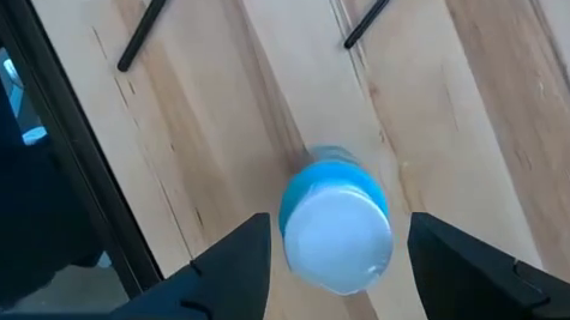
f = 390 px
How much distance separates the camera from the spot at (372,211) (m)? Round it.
0.09 m

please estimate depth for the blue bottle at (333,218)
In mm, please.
95 mm

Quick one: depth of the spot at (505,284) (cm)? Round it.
6 cm

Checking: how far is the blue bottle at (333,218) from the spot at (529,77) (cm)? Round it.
15 cm

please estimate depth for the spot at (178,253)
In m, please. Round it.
0.20 m

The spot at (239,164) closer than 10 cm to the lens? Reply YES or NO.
NO

